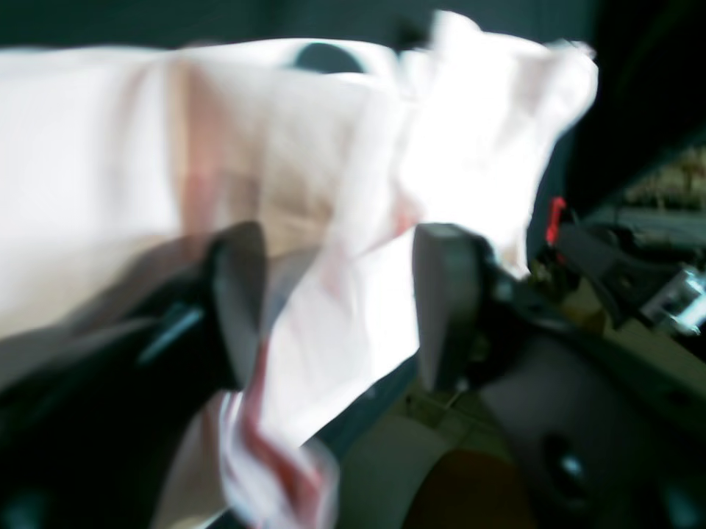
please estimate depth for the spot at pixel (155, 165)
Give it in centimeters. Just the number. -> 12.6
what depth is the spot at pixel (459, 23) at
Give it in centimeters. Just the number. -> 21.6
Not the pixel distance, the real one: how far is the spot at pixel (454, 181) from the spot at pixel (379, 196)? Give it in centimeters. Just the number. -> 7.5
